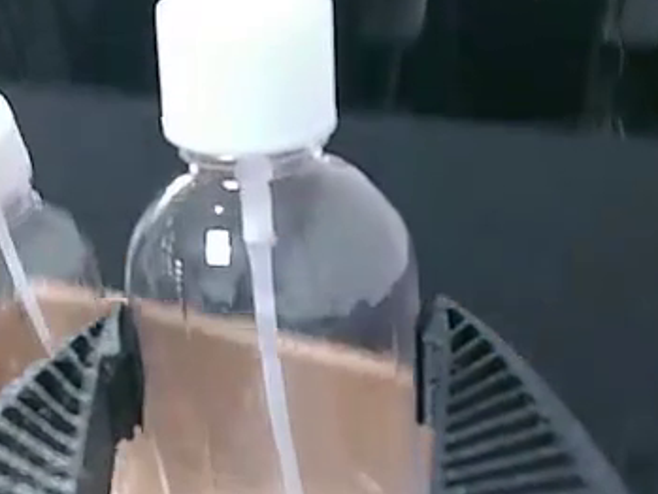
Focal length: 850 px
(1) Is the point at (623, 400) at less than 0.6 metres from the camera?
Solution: yes
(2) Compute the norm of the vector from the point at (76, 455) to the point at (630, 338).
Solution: about 23.0 centimetres
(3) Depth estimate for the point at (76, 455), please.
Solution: about 10.0 centimetres
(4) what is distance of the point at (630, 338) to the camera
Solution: about 29.2 centimetres
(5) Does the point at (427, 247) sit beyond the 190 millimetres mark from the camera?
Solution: yes
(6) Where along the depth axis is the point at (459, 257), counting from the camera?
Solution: about 32.4 centimetres
